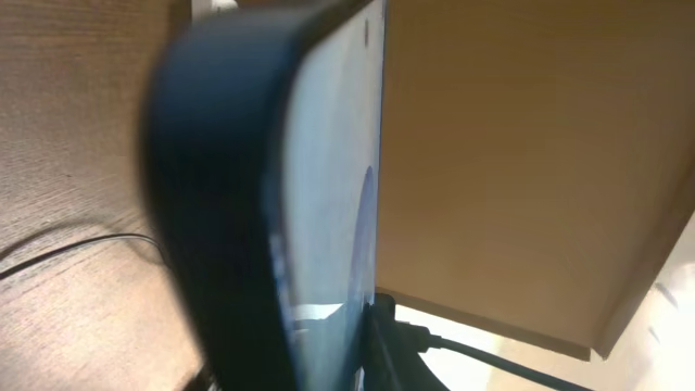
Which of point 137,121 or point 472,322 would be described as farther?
point 472,322

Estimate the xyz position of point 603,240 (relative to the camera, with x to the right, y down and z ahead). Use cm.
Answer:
(51.8, 9.0, 70.8)

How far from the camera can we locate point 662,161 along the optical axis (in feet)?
2.061

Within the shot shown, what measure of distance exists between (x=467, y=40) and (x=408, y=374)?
2.287 feet

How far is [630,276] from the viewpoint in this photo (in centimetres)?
72.0

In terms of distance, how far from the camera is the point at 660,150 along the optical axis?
62.4cm

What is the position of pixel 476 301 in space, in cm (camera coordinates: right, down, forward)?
(30.8, 25.3, 84.5)

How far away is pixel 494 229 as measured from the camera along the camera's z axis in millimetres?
763

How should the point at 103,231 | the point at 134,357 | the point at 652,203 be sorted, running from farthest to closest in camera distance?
the point at 652,203, the point at 134,357, the point at 103,231

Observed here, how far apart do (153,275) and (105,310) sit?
0.066m

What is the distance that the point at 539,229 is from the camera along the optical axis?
2.415 ft

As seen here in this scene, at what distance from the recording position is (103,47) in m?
0.282

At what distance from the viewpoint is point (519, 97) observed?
2.148 feet

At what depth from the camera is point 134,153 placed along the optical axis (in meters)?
0.336

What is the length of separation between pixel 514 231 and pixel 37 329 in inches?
30.25

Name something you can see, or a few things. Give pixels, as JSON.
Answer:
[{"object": "phone", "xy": [325, 196]}]

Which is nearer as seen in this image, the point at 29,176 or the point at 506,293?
the point at 29,176

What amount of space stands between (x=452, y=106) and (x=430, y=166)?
0.130 m
